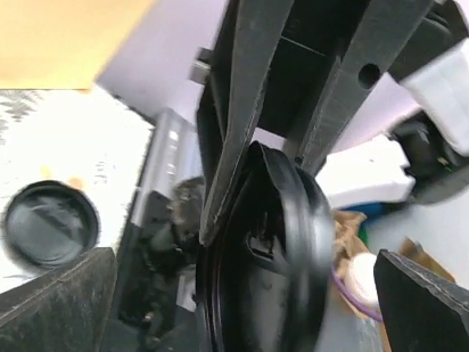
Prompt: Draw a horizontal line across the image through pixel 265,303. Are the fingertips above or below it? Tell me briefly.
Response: The fingertips appear above pixel 265,303 in the image.

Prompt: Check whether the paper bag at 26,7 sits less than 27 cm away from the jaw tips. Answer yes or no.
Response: No

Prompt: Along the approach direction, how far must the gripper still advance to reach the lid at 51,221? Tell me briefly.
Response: Looking down the gripper's axis, the fingertips are behind the lid at 51,221 by 19.7 cm.

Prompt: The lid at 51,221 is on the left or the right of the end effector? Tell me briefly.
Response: With respect to the fingers, the lid at 51,221 is located on the left.

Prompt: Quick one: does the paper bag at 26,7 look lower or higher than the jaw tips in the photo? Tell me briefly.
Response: The paper bag at 26,7 is higher in the photo.

